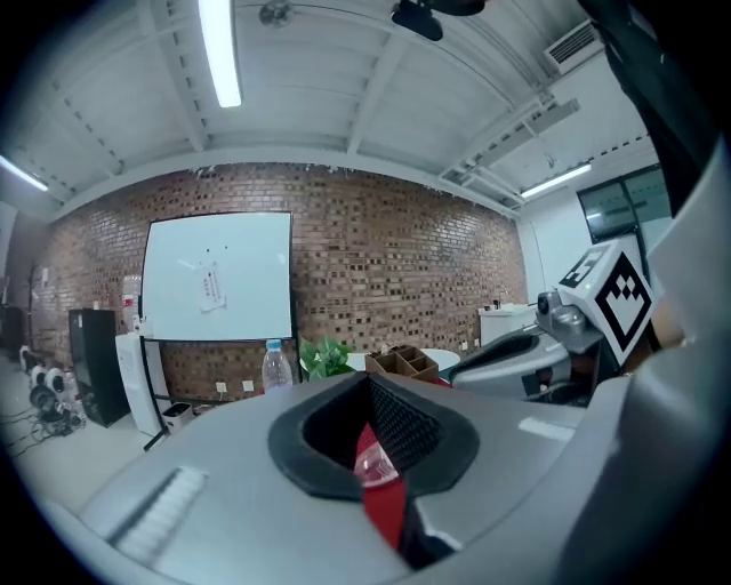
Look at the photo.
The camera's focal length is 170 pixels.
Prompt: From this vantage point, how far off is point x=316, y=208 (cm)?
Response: about 153.2 centimetres

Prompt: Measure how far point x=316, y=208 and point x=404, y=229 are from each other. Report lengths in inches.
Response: about 38.0 inches

